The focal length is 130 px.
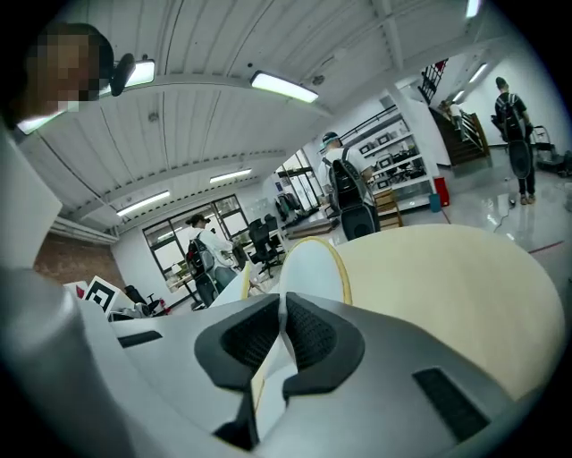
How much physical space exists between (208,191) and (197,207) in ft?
2.16

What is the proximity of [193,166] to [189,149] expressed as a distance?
50.1 centimetres

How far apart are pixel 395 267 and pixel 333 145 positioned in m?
1.35

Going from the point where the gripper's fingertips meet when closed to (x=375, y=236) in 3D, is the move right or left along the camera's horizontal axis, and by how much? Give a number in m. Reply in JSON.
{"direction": "right", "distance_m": 0.532}

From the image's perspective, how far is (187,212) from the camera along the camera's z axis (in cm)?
386.9

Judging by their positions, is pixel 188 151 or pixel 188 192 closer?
pixel 188 151

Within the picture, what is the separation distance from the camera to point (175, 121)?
4.283ft

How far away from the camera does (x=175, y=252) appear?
3533 millimetres

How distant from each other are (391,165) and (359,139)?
0.93 metres

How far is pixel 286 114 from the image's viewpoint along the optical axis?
2394 mm

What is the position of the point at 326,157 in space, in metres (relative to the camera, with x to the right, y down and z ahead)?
(0.461, -0.692, 1.278)

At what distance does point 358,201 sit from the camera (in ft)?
3.83

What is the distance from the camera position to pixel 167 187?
270.8 centimetres

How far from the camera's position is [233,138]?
2.45 metres

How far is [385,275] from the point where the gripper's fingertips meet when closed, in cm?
47.1

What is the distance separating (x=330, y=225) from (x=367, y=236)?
120.37 inches

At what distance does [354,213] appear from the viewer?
121.8 cm

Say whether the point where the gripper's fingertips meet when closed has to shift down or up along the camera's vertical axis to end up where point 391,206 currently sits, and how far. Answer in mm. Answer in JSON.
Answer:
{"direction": "up", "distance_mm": 387}

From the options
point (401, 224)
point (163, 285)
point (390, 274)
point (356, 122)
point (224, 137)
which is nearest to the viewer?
point (390, 274)

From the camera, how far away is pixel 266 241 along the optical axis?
2696 millimetres

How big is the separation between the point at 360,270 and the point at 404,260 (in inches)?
6.74

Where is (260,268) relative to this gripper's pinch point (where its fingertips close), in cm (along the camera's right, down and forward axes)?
(-50.2, 98.5, 296.1)

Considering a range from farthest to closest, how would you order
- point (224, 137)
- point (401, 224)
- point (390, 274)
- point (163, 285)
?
1. point (163, 285)
2. point (224, 137)
3. point (401, 224)
4. point (390, 274)

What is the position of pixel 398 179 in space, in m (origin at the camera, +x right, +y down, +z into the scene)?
(2.440, -0.954, 2.248)

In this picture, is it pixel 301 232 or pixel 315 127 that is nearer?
pixel 315 127

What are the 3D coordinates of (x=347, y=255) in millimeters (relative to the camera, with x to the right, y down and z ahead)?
(334, 158, 646)
